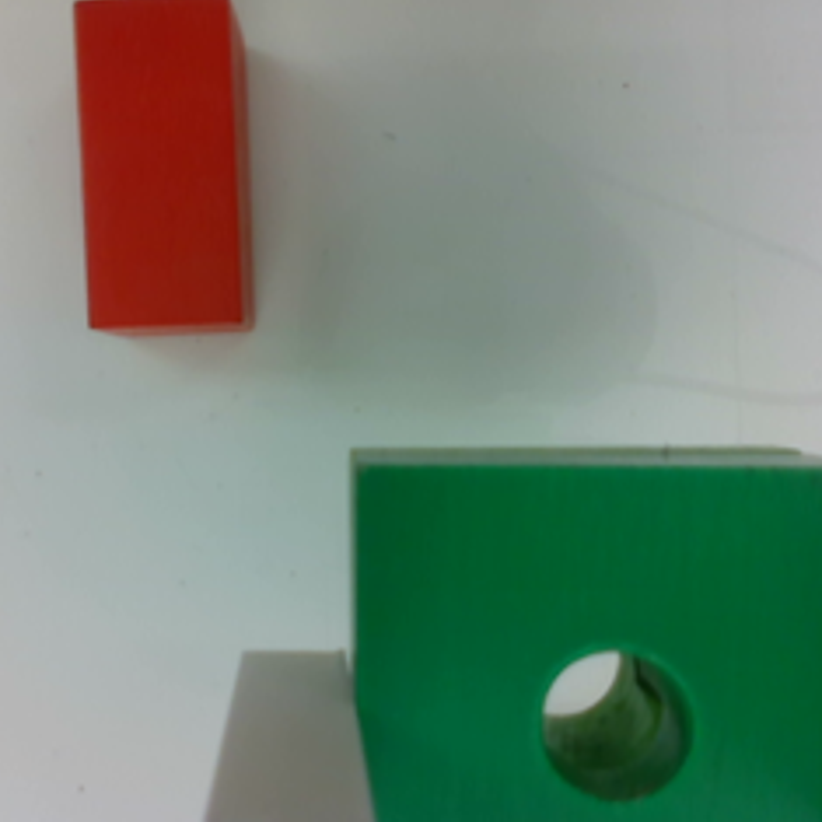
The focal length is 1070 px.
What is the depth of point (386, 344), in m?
0.22
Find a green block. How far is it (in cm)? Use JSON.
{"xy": [722, 568], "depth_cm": 9.9}
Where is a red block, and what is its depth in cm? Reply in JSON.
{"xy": [159, 61], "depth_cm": 19.3}
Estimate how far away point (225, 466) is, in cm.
22.5
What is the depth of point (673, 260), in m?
0.22
